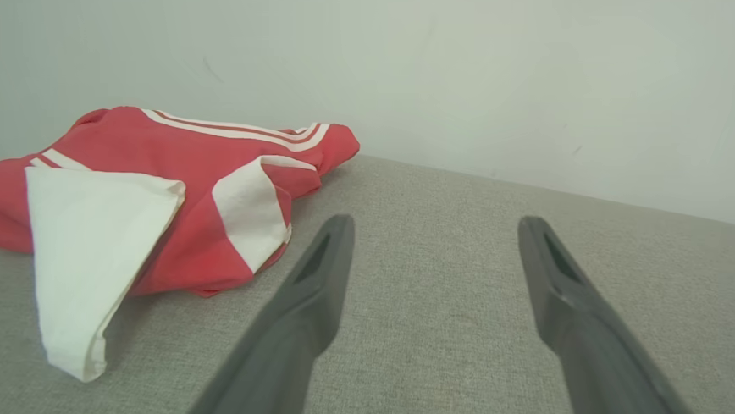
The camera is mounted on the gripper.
What's the depth to the point at 462,278 in mm? Tell me briefly. Roughly 300mm from the viewpoint.
quick check: the point at 406,401 or the point at 271,388 closer to cam? Tell me briefly. Closer: the point at 271,388
What's the range from the camera to the point at 10,402 in mm? Tell me briefly. Roughly 215mm from the viewpoint.
Depth reading at the point at 420,145 in mm? Tell me briefly. About 651mm from the camera.
Ranking the point at 107,313 and the point at 455,197 by distance from the camera, which comes out farther? Tell me briefly. Looks like the point at 455,197.
